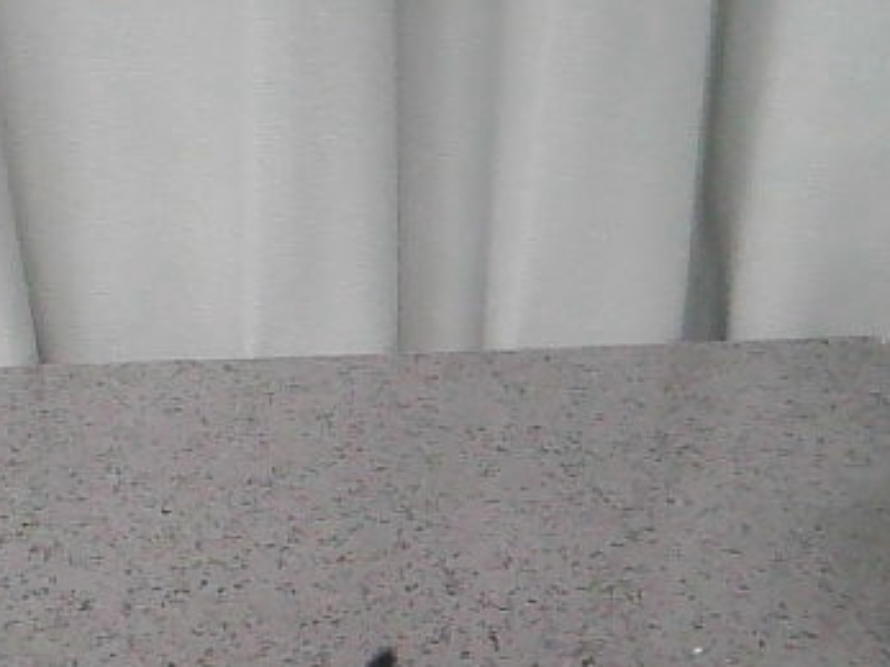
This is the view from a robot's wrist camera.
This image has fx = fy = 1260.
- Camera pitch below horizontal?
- 28 degrees
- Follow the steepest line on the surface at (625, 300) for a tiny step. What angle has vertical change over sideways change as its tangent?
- 89 degrees
